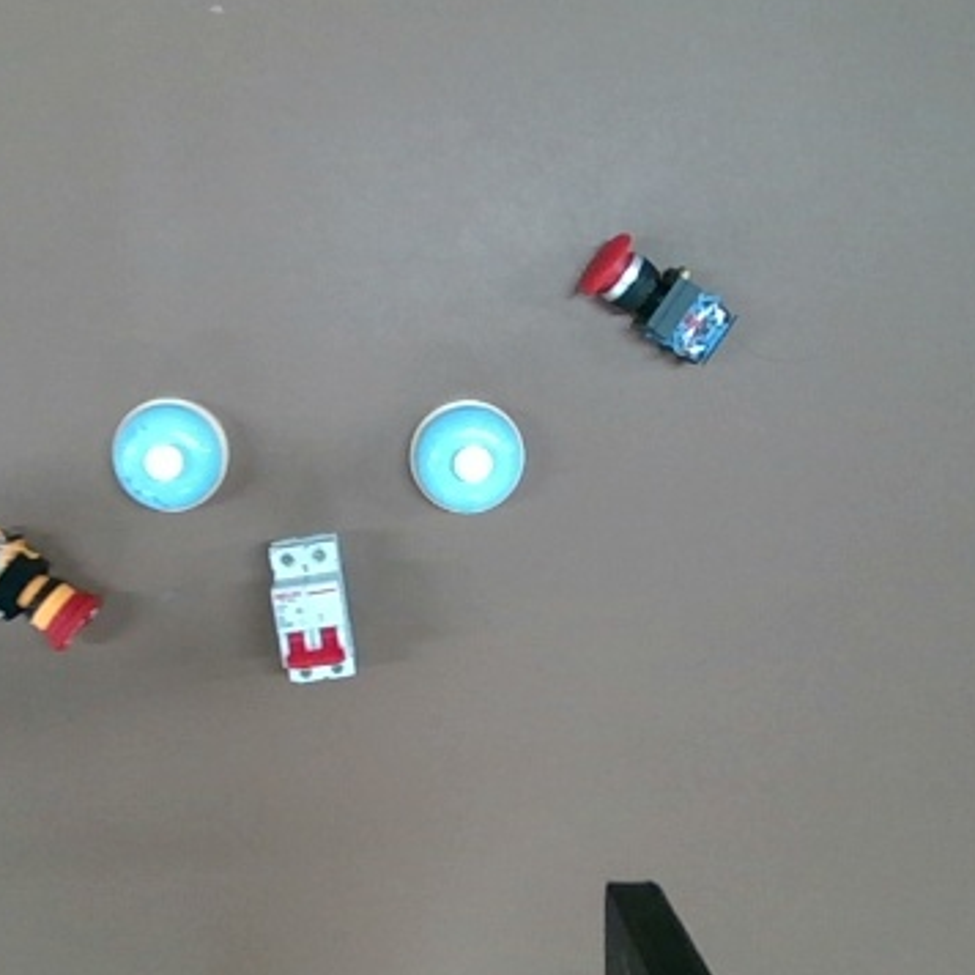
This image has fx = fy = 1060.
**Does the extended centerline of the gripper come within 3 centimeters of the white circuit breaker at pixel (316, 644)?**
nope

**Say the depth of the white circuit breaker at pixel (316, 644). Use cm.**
55.8 centimeters

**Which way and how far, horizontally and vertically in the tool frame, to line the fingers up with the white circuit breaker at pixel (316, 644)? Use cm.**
1.0 centimeters left; 5.2 centimeters down

